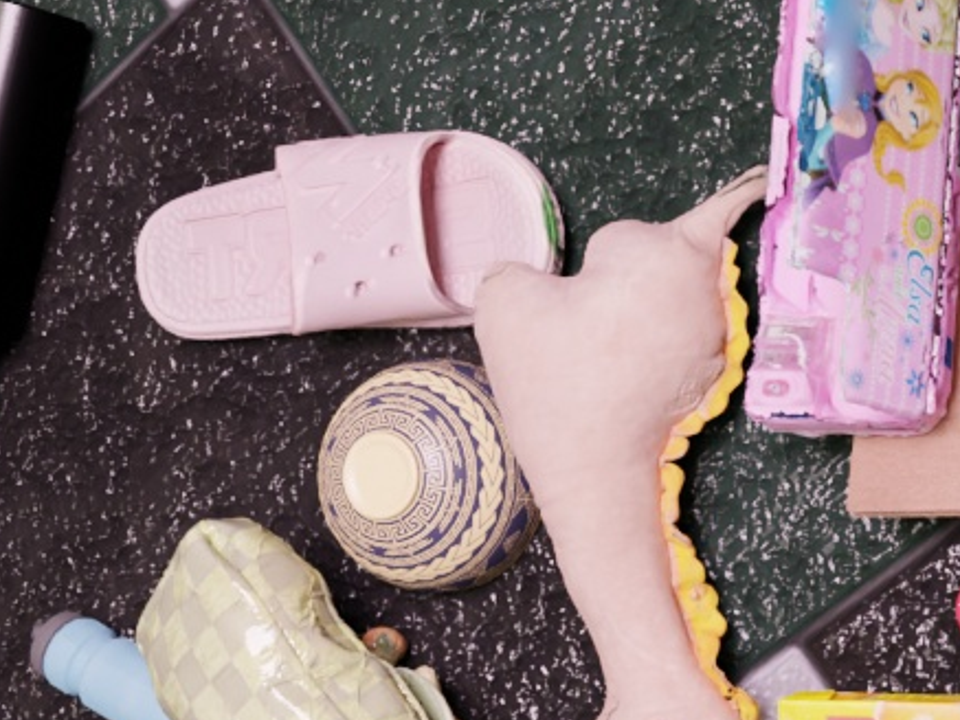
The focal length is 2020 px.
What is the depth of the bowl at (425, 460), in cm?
95.0
